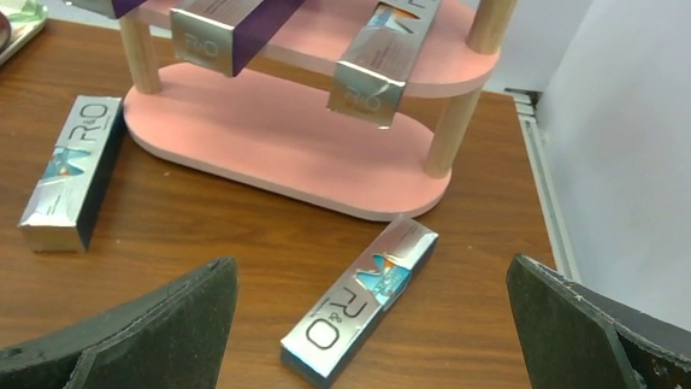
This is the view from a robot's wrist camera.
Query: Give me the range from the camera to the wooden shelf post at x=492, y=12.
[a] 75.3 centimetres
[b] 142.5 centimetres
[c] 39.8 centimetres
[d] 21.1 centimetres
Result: c
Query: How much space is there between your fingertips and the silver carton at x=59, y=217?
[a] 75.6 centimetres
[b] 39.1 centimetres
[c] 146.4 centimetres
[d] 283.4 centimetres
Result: b
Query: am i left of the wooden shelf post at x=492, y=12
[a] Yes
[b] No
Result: a
